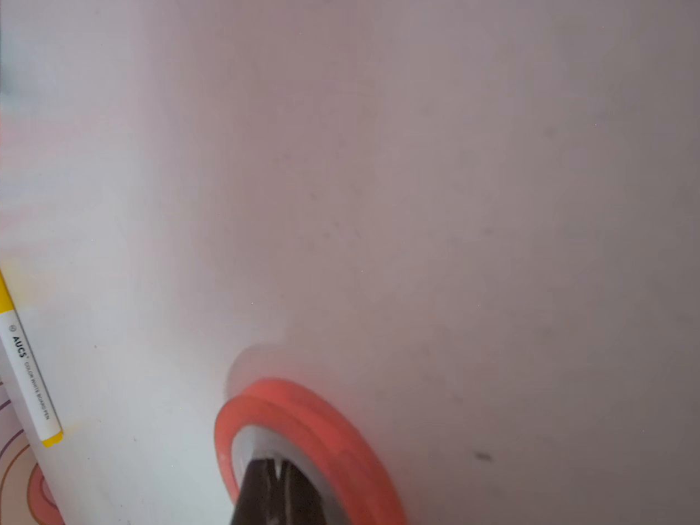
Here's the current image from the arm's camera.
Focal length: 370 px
(1) Work out how far pixel (346, 436) is from the camera's viewpoint. (Unit: cm) No need to be exact.
Solution: 8
(2) Along the viewing direction, how far away is pixel (476, 476), in cm? No need to be exact.
Solution: 7
(3) Which one's further back, pixel (506, 159) or pixel (96, 112)?
Solution: pixel (96, 112)
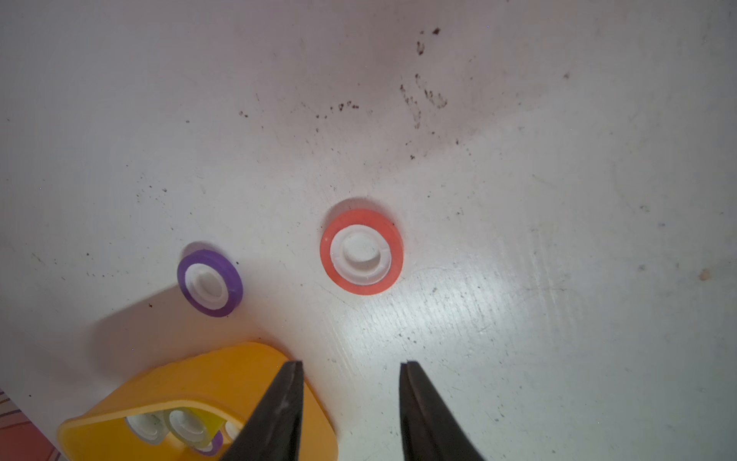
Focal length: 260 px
(4) Work out how far pixel (309, 204) is from the camera's viewpoint. (Unit: cm) No need to be exact.
Solution: 17
(5) Along the viewing direction, how far away is pixel (170, 153), in cm? No need to be exact.
Solution: 18
(6) Which one's further back, pixel (355, 330) or pixel (278, 413)?
Solution: pixel (355, 330)
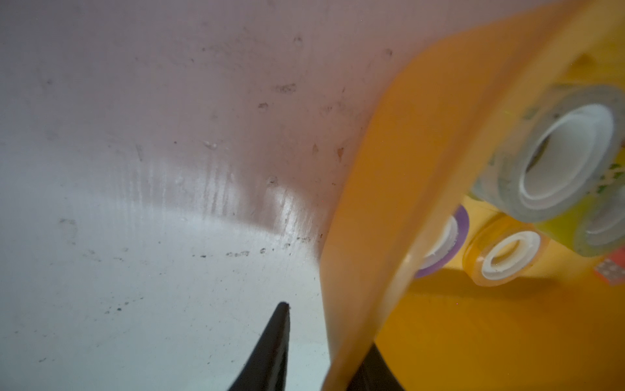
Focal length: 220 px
(7) Work out how far pixel (139, 150) is from the camera's viewpoint. (Unit: cm) No need to be exact.
Solution: 9
(8) Along the viewing direction, how far away is pixel (556, 267), in cm? No need to be exact.
Solution: 18
(9) Which one's further back, pixel (262, 305) or pixel (236, 91)?
Solution: pixel (262, 305)
